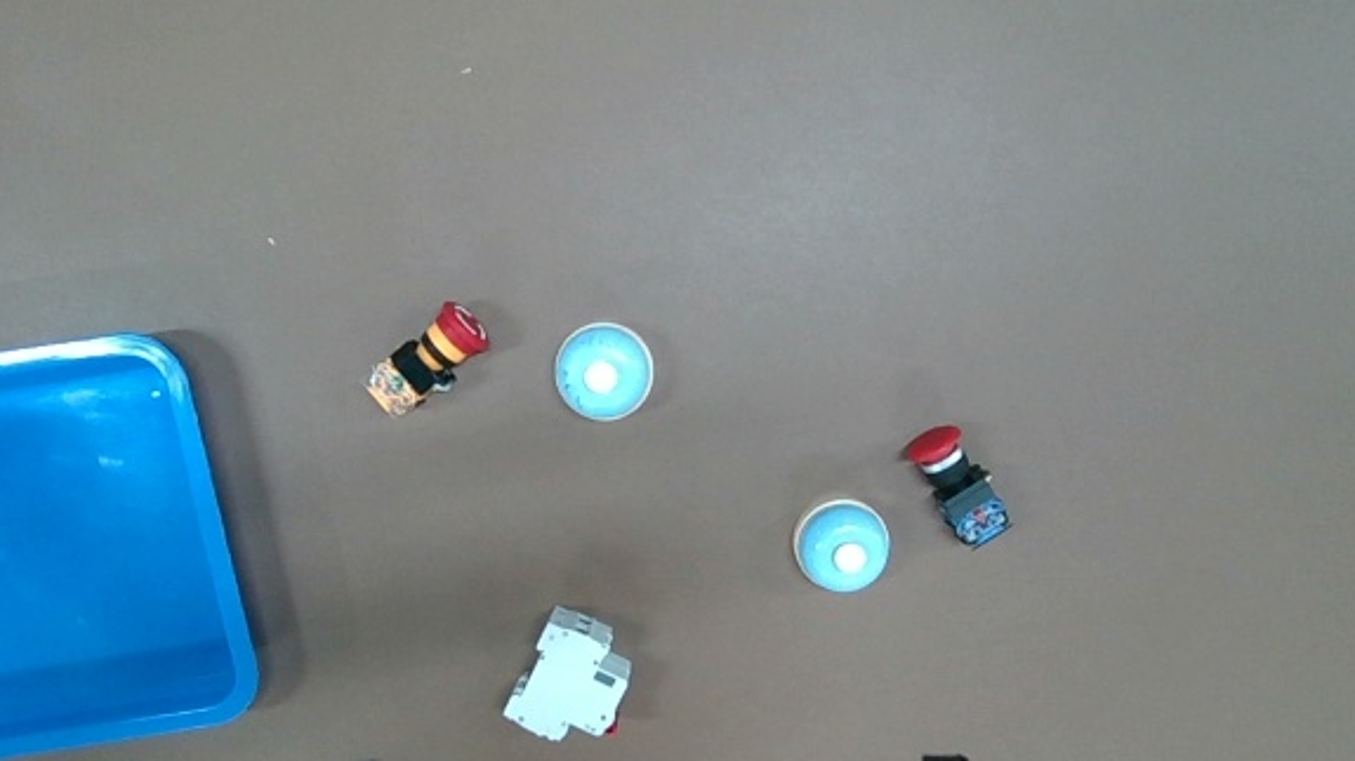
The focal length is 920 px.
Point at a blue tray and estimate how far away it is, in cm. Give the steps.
Location: (97, 599)
Edges: (50, 347), (108, 739)
Apparent size = √((108 − 50)² + (739 − 347)²) = 396 px
Real size ≈ 26.1 cm
Distance = focal length × real size ÷ apparent size = 920 × 26.1 ÷ 396 = 60.6 cm
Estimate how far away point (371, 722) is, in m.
0.642
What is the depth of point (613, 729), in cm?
63.6
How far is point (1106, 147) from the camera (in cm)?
59.2
